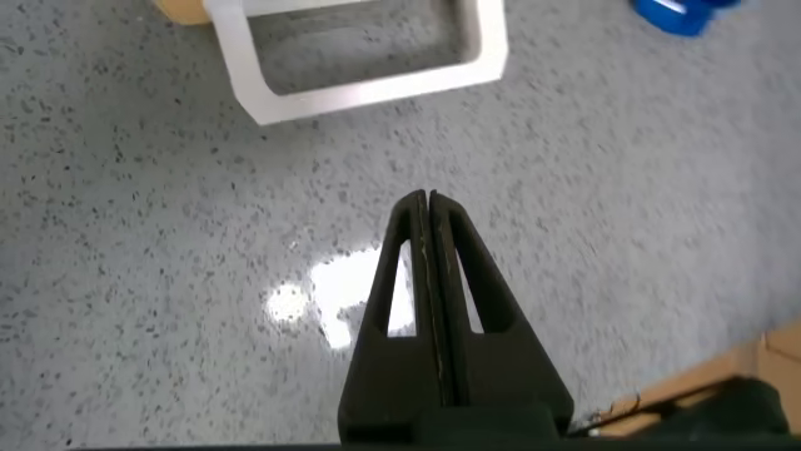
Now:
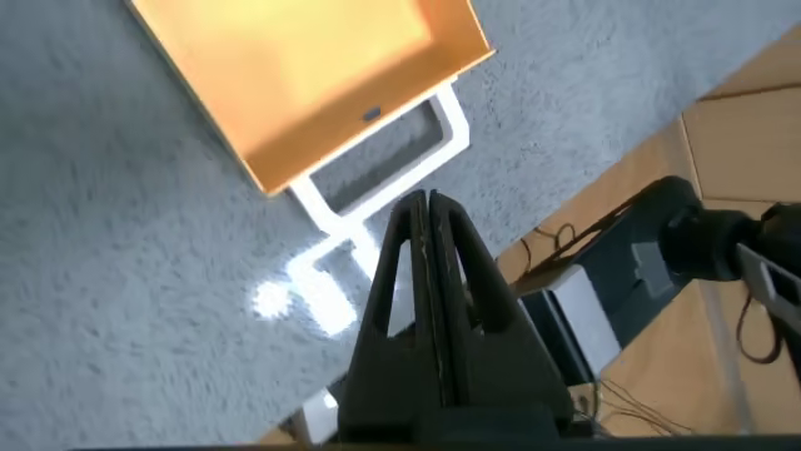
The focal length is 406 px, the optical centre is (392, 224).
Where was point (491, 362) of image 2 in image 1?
on the gripper
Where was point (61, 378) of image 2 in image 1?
out of view
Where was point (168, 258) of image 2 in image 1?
[172, 378]
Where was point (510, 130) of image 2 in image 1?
[590, 309]
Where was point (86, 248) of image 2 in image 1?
[88, 351]
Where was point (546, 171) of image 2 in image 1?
[617, 359]
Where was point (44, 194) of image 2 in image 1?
[62, 287]
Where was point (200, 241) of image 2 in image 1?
[212, 366]
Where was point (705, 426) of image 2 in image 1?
out of view
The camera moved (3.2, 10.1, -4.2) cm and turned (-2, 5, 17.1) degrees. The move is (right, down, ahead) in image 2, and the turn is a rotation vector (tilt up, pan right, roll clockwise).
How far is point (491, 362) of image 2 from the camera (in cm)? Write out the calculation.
In image 1: it moves with the camera, so can't triangulate
Estimated depth ≈ 7.0 cm
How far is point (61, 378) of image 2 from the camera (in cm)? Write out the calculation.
In image 1: out of view, so can't triangulate
Estimated depth ≈ 26.2 cm
